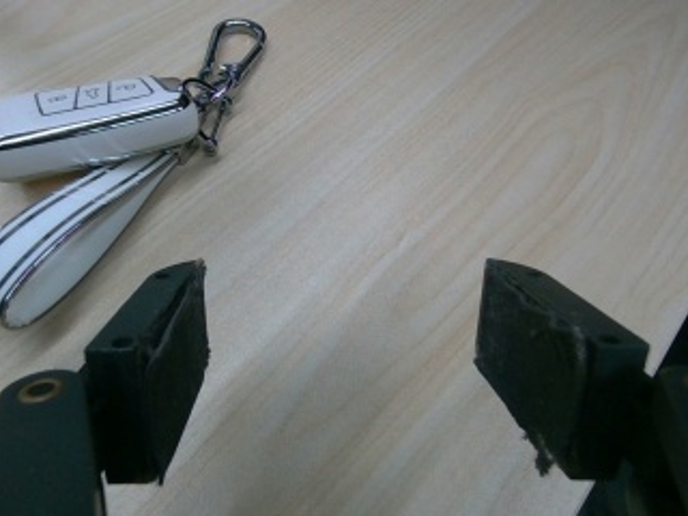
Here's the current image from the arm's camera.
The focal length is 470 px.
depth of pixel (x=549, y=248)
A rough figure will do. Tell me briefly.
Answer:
The distance from the camera to pixel (x=549, y=248) is 158mm.
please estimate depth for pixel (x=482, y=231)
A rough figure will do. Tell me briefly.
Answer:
From the lens, pixel (x=482, y=231) is about 158mm away.
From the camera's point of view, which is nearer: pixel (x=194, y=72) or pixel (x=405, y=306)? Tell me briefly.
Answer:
Of pixel (x=194, y=72) and pixel (x=405, y=306), the lower depth value goes to pixel (x=405, y=306).
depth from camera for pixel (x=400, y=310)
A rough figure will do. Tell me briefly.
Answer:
Along the camera's viewing axis, pixel (x=400, y=310) is 142mm out.
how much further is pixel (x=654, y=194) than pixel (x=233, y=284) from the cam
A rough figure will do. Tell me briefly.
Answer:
The range offset of pixel (x=654, y=194) beyond pixel (x=233, y=284) is 34mm.
